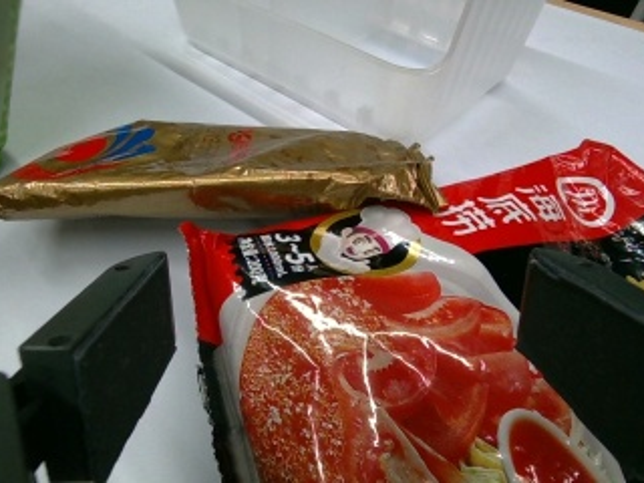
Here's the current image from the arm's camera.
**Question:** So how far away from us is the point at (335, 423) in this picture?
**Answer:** 11.4cm.

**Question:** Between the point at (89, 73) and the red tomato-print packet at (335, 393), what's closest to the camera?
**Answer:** The red tomato-print packet at (335, 393).

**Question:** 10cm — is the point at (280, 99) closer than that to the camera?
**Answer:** No.

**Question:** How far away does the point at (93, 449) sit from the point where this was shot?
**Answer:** 6.3cm.

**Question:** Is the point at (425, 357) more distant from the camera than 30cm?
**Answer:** No.

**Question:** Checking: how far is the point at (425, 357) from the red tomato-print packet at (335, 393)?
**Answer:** 2.8cm.

